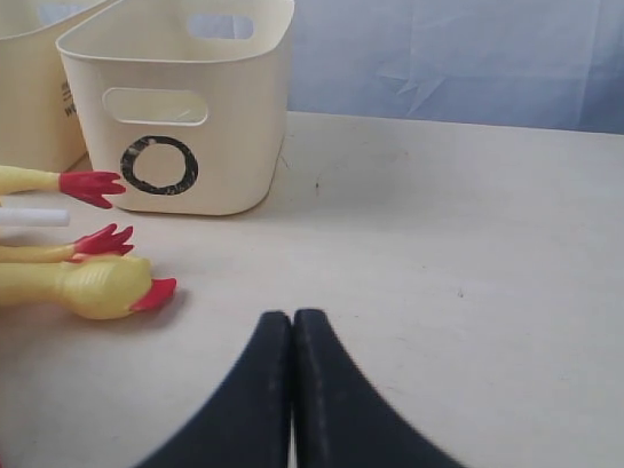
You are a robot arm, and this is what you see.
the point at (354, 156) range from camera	0.593 m.
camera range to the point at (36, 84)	0.477 m.
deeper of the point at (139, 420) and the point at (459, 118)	The point at (459, 118).
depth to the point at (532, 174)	0.566 m.
